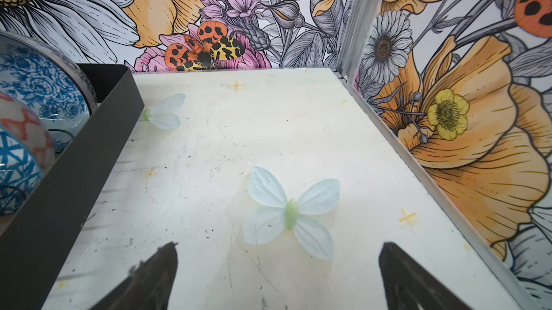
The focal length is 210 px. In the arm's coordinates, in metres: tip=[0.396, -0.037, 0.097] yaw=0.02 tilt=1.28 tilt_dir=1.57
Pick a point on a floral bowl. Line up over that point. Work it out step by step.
Floral bowl: at (35, 74)
Going straight down, the gripper lands at: (269, 301)
Offset right in the image ≈ -0.263 m
Offset up in the image ≈ 0.178 m
Image right, in the arm's axes = (cos(yaw), sin(yaw)) = (cos(0.02), sin(0.02)) = (1.000, 0.020)
Image up, in the arm's axes = (-sin(yaw), cos(yaw)) = (-0.020, 1.000)
Move = offset right × image right + offset up × image up = -0.263 × (1.000, 0.020) + 0.178 × (-0.020, 1.000) = (-0.267, 0.173) m
Target = tip + move = (0.396, -0.037) + (-0.267, 0.173) = (0.129, 0.136) m
Distance to move = √((-0.267)² + 0.173²) = 0.318 m
Lined up before moving (within 0.02 m)? 0.318 ≥ 0.02, so no
